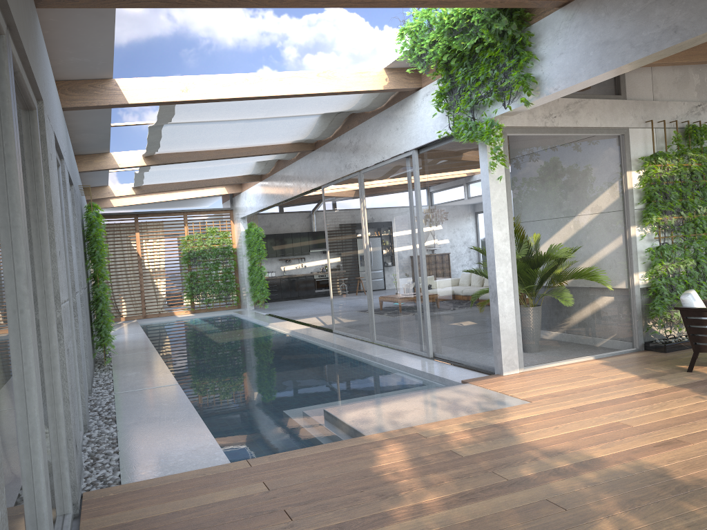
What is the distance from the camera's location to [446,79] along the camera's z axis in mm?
6845

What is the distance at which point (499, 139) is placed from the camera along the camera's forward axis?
5.93 meters

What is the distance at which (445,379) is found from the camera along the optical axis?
22.1 feet

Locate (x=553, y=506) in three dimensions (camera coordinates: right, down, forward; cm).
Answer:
(106, 128, 325)

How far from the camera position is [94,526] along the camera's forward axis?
136 inches

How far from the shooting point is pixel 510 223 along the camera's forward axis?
21.6ft

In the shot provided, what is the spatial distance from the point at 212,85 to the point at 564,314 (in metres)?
4.66

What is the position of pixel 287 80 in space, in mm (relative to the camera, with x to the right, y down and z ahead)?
(-753, -2110, 6994)

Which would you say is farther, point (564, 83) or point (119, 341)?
point (119, 341)

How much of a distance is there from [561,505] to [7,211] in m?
3.00

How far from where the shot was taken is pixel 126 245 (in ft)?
59.8

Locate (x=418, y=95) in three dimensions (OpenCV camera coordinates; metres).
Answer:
(0.81, -2.14, 7.72)

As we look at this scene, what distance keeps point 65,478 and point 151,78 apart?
4.32 m

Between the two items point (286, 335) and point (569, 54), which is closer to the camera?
point (569, 54)

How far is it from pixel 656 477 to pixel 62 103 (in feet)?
19.8

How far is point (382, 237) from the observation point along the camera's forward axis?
9.06 meters

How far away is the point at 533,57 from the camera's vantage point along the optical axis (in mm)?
5671

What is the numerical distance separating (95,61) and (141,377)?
4.23m

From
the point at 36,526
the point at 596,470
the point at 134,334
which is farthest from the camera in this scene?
the point at 134,334

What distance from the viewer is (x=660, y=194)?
7.24m

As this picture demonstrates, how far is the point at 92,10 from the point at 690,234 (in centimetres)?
674

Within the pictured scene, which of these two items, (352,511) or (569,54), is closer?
(352,511)

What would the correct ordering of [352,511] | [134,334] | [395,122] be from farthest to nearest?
1. [134,334]
2. [395,122]
3. [352,511]
